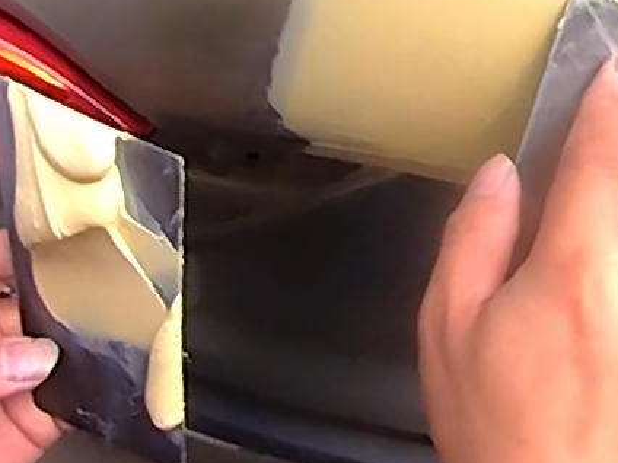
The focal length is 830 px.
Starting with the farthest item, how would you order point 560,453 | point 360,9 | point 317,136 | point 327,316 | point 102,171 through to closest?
point 327,316, point 317,136, point 360,9, point 102,171, point 560,453

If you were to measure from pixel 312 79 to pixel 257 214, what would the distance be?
0.433 ft

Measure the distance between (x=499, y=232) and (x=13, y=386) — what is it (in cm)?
18.0

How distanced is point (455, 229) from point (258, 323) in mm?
391

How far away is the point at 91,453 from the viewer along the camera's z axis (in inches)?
56.31

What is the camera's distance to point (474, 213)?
26.3cm

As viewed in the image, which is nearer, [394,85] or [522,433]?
[522,433]

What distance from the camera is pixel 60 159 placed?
25.6 cm

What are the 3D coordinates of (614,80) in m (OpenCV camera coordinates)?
(0.095, -0.047, 0.258)

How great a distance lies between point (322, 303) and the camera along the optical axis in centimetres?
62.4

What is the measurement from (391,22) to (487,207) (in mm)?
75

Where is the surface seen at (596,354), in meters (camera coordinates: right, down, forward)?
(0.077, 0.033, 0.222)

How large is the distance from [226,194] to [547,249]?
0.21 metres

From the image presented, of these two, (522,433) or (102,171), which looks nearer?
(522,433)

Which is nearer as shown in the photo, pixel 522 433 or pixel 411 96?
pixel 522 433

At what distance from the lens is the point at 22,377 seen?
0.995 ft

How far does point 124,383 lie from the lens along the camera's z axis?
0.30m

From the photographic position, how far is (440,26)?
28.5 cm

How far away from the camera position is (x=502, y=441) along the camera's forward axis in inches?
9.08

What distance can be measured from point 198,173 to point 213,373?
1.068 ft

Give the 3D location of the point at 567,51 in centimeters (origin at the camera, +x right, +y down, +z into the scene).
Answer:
(8.4, -5.8, 26.9)

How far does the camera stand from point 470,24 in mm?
281

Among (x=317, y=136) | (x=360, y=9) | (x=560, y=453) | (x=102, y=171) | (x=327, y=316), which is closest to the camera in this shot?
(x=560, y=453)
